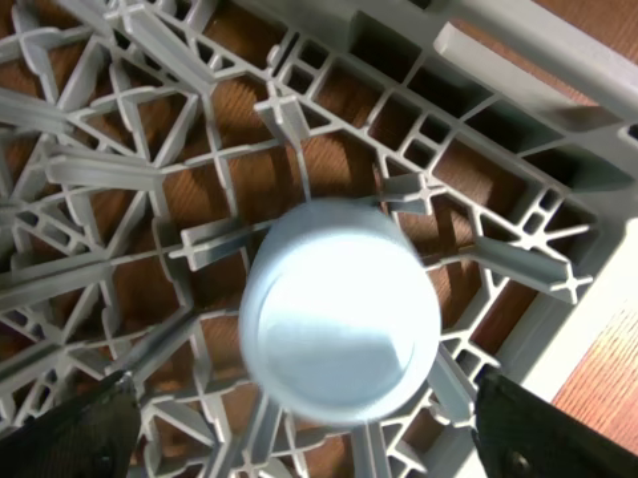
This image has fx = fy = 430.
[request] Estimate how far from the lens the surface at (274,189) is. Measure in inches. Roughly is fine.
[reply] The surface at (274,189) sits about 9in away.
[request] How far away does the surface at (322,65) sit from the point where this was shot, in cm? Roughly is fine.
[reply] It's 20cm away.
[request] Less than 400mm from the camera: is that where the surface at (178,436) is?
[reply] yes
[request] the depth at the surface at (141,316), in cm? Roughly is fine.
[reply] 23cm or so.
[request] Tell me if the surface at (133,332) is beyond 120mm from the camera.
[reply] yes
